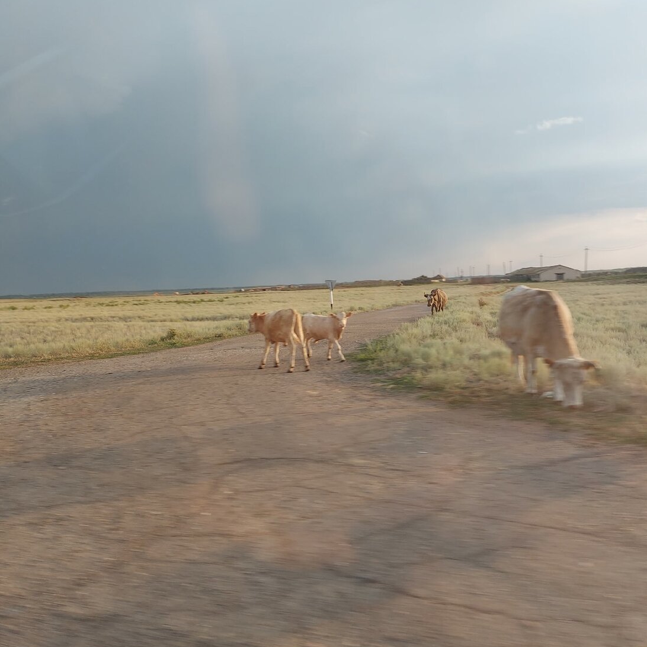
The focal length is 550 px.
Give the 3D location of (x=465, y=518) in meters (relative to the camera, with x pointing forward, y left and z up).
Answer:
(4.52, -1.16, -1.60)

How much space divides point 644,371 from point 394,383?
4.58 metres

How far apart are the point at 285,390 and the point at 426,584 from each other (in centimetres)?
745

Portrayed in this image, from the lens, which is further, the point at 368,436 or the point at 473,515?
the point at 368,436

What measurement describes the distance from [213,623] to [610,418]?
6.36m

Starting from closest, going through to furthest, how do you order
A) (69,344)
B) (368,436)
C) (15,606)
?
(15,606) → (368,436) → (69,344)

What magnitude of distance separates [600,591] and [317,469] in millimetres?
3192

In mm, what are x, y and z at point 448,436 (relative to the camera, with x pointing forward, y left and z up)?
(7063, -1606, -1457)

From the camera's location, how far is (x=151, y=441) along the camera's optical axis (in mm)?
7527

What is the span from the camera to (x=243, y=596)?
3502 millimetres

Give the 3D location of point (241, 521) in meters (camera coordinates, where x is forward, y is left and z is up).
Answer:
(4.70, 0.69, -1.68)

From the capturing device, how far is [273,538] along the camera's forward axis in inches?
170

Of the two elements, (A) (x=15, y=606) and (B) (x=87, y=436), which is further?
(B) (x=87, y=436)

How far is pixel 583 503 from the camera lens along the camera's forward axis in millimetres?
4701

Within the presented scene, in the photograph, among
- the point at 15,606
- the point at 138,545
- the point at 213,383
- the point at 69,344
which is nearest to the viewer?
the point at 15,606

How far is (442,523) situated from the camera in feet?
14.6

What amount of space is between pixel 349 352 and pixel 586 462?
11392 mm

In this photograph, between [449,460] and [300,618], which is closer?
[300,618]

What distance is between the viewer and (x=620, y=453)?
6.08 metres

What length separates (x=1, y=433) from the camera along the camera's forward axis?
333 inches

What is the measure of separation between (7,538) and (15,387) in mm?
9755

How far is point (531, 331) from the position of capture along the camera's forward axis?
924 cm

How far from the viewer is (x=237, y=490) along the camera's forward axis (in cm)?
549
